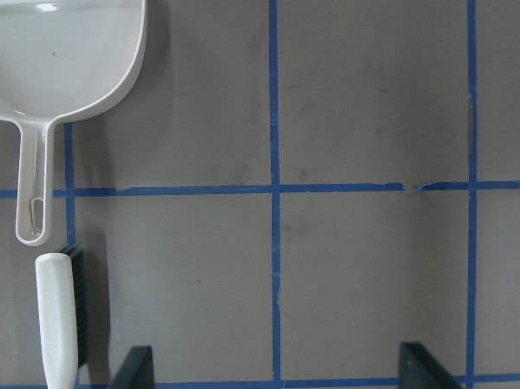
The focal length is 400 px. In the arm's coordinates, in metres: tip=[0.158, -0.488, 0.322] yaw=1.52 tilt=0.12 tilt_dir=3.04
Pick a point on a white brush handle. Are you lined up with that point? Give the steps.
White brush handle: at (54, 269)
Going straight down, the gripper lands at: (253, 262)
Error right in the picture ≈ -0.215 m
Error up in the picture ≈ 0.001 m
Picture right, in the arm's axes = (cos(yaw), sin(yaw)) = (cos(1.52), sin(1.52)) = (0.051, 0.999)
Picture up, in the arm's axes = (-sin(yaw), cos(yaw)) = (-0.999, 0.051)
Move = error right × picture right + error up × picture up = -0.215 × (0.051, 0.999) + 0.001 × (-0.999, 0.051) = (-0.012, -0.215) m
Target = tip + move = (0.158, -0.488) + (-0.012, -0.215) = (0.146, -0.703) m
Distance to move = √((-0.012)² + (-0.215)²) = 0.215 m
Lined up (within 0.02 m)? 0.215 ≥ 0.02, so no
